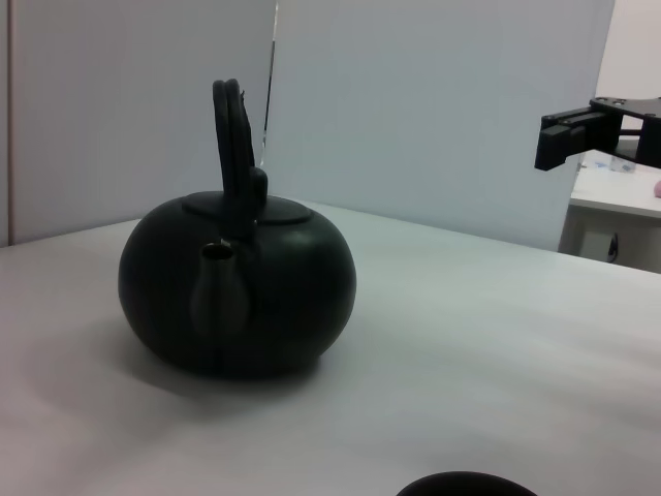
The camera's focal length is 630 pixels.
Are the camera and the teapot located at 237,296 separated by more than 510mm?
no
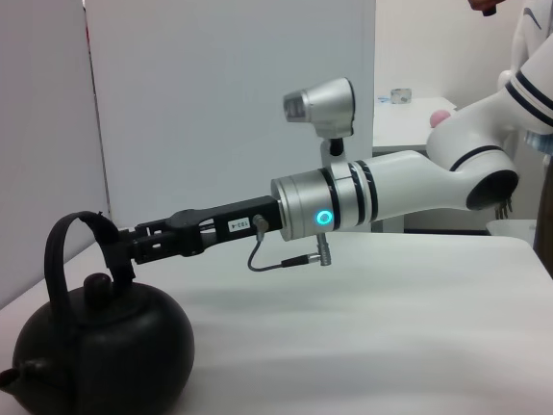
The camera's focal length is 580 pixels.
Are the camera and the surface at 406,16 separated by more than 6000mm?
no
